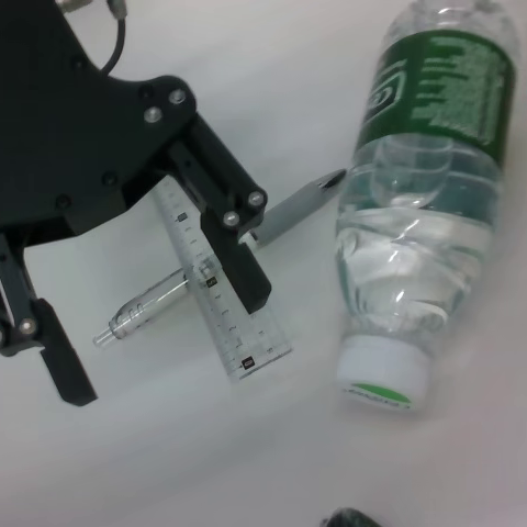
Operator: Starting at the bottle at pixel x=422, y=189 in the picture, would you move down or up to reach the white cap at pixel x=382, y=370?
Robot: down
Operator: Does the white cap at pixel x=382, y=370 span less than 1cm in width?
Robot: nope
